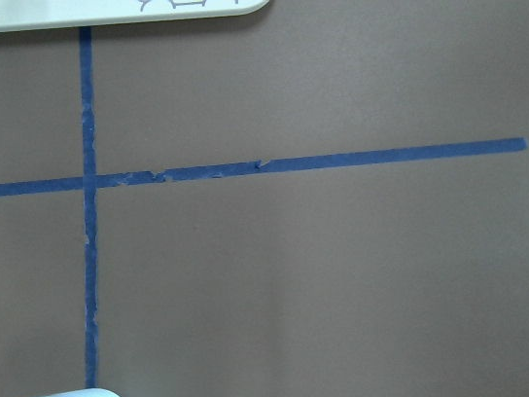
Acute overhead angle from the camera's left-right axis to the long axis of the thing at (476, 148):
5°
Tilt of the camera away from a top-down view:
13°
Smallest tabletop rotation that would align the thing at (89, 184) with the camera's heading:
9°
